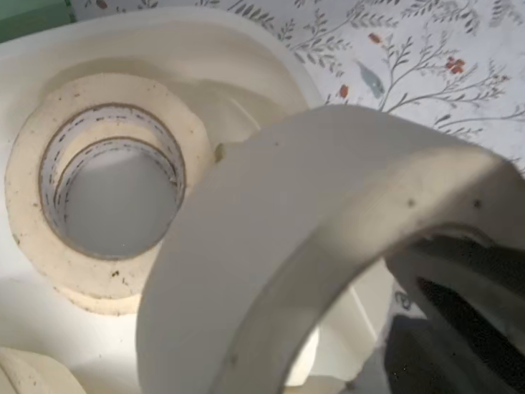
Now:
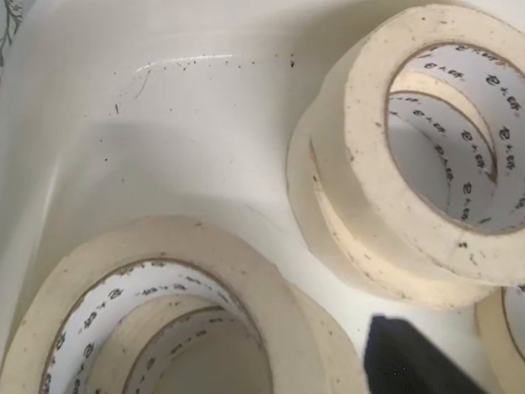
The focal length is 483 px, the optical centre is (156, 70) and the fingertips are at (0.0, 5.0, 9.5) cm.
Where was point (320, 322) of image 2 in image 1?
[27, 376]
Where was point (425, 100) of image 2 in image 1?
[116, 141]
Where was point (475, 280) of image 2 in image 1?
[128, 297]
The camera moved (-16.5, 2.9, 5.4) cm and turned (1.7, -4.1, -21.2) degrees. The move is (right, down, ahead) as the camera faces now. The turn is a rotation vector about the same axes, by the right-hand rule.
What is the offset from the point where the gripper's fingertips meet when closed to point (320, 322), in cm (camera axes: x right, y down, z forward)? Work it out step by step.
Same point in image 1: (27, 376)
Lens distortion: small
With the camera's turn undone = (27, 376) rotated by (-1.7, 4.1, 21.2) degrees = (-42, 327)
Disparity in x = -42 - 320 = -362 px
Pixels from centre = -42 - 156 = -198 px
Depth = (focal length * move right - pixels from centre * move ahead) / disparity = (483 * (-16.5) - (-198) * 5.4) / (-362) = (-7969.5 - (-1069.2)) / (-362) = -6900.3 / (-362) = 19.1 cm
Right of the camera: about 6.5 cm
Down from the camera: about 9.3 cm
From the fingertips = (right, down, depth) - fingertips = (6.5, 9.3, 19.1) - (0.0, 5.0, 9.5) = (6.5, 4.3, 9.6) cm
Between the fingers? no
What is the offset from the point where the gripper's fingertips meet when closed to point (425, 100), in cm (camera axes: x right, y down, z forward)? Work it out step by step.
Same point in image 1: (116, 141)
Lens distortion: small
With the camera's turn undone = (116, 141) rotated by (-1.7, 4.1, 21.2) degrees = (124, 142)
Disparity in x = 124 - 425 = -301 px
Pixels from centre = 124 - 156 = -32 px
Depth = (focal length * move right - pixels from centre * move ahead) / disparity = (483 * (-16.5) - (-32) * 5.4) / (-301) = (-7969.5 - (-172.8)) / (-301) = -7796.7 / (-301) = 25.9 cm
Right of the camera = (x - centre x) * depth / focal length = (425 - 156) * 25.9 / 483 = 14.4 cm
Down from the camera = (y - centre y) * depth / focal length = (100 - 70) * 25.9 / 483 = 1.6 cm
From the fingertips = (right, down, depth) - fingertips = (14.4, 1.6, 25.9) - (0.0, 5.0, 9.5) = (14.4, -3.4, 16.4) cm
Between the fingers? no
